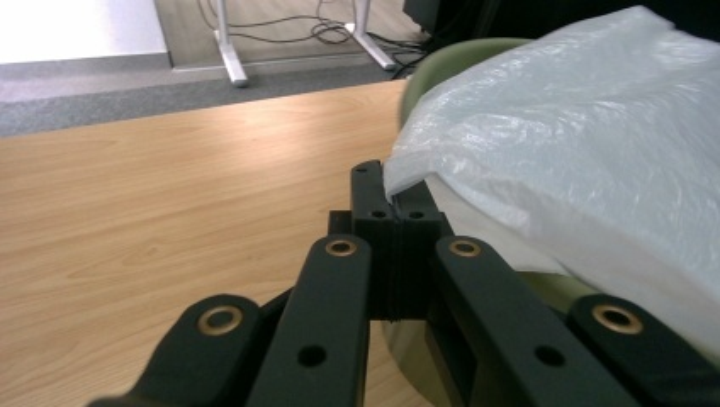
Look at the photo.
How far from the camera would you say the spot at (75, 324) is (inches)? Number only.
10.7
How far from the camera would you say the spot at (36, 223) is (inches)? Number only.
12.7
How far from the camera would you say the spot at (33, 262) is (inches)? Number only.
11.7
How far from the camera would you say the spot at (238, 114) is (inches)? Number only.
18.4
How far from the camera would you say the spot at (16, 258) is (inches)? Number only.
11.7
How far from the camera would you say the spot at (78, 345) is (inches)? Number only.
10.3
